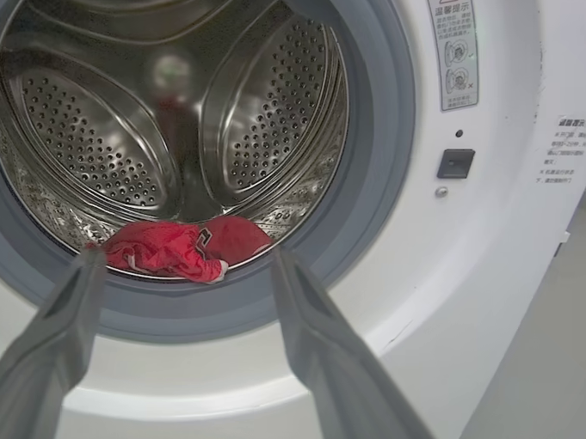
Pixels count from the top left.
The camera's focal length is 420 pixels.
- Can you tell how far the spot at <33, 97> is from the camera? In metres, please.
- Approximately 0.587 metres.
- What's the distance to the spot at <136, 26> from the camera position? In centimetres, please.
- Approximately 56.7 centimetres.
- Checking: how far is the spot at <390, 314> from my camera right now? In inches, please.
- Approximately 15.6 inches.
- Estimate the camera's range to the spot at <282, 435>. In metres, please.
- Approximately 0.428 metres.
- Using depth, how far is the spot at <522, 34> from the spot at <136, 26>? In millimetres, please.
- Approximately 474 millimetres.
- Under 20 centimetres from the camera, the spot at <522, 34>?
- No.
